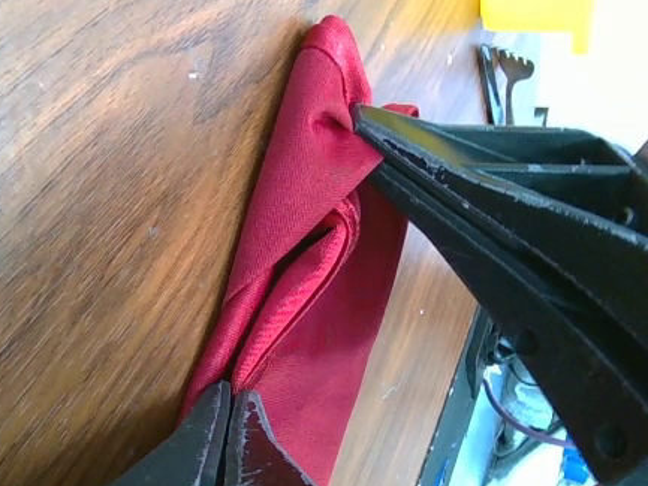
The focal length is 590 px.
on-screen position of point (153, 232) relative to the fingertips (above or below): Above.
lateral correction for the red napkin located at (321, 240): Right.
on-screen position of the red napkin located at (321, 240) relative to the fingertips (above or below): Above.
